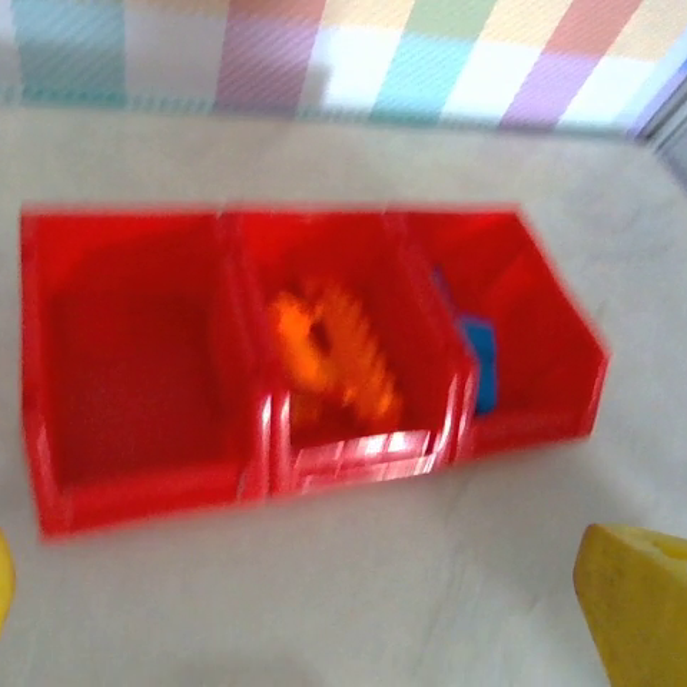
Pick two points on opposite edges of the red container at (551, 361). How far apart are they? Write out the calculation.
True size ≈ 17.6 cm
Opposite edges: (487, 213), (541, 442)
Size in the image = √((541 − 487)² + (442 − 213)²) = 235 px
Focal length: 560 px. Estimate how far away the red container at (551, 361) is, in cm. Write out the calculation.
Distance = focal length × true size ÷ size in the image = 560 × 17.6 ÷ 235 = 41.9 cm
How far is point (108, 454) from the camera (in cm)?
33.4
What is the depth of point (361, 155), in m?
0.56
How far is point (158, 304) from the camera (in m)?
0.40
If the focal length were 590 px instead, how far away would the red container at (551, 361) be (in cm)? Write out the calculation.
Distance = focal length × true size ÷ size in the image = 590 × 17.6 ÷ 235 = 44.2 cm
